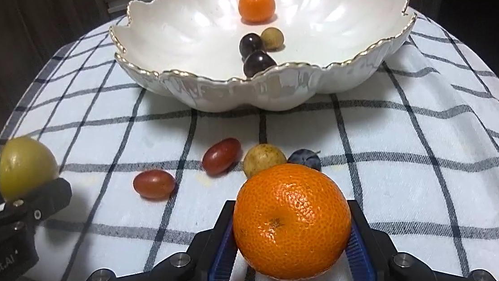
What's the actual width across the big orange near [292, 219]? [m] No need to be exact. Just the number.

0.04

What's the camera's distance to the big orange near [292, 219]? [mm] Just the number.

90

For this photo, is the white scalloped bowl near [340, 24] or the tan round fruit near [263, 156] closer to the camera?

tan round fruit

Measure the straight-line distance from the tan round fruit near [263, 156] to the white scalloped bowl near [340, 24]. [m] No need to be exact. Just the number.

0.21

